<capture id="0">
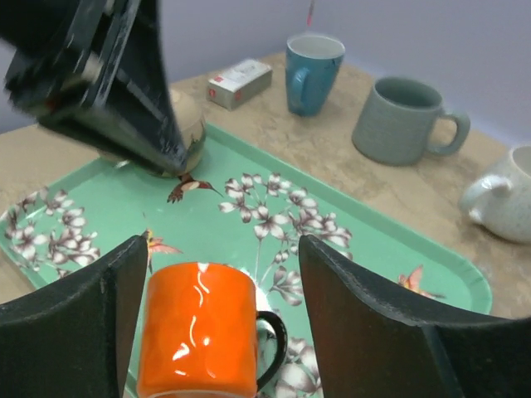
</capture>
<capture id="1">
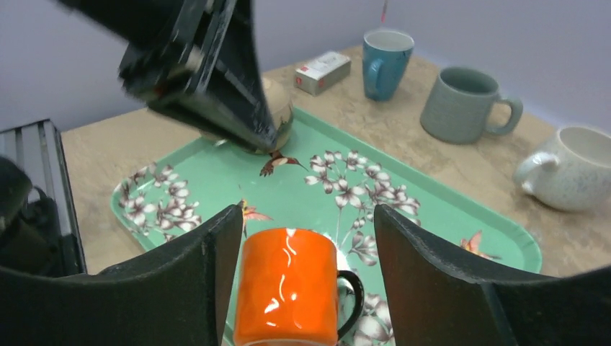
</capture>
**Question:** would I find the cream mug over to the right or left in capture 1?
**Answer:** right

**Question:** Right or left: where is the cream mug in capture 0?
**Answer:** right

